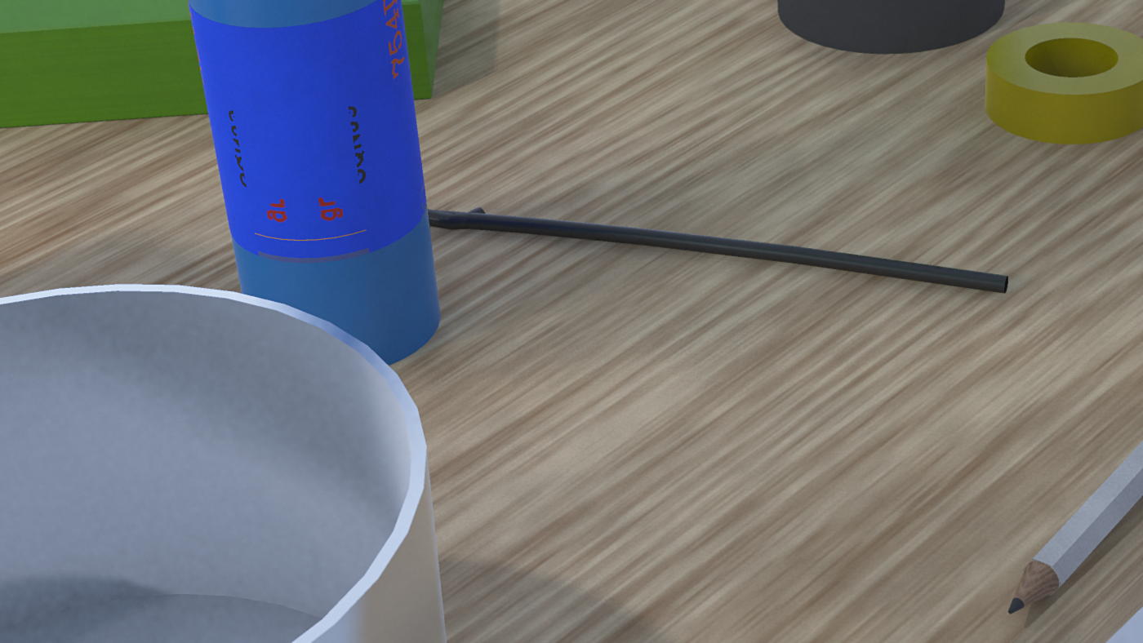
Prompt: Using depth, how far is pixel column 660, row 133 from pixel column 1097, row 504? Answer in a sentence.
Response: I'd say 266 millimetres.

Prompt: Say how far pixel column 309, row 312 is from pixel column 434, row 185. Answer in a sentence.
Response: The distance is about 123 millimetres.

Prompt: Tell me the distance between the camera and pixel column 193, row 257. Tell me briefly.
Response: Estimated at 729 millimetres.

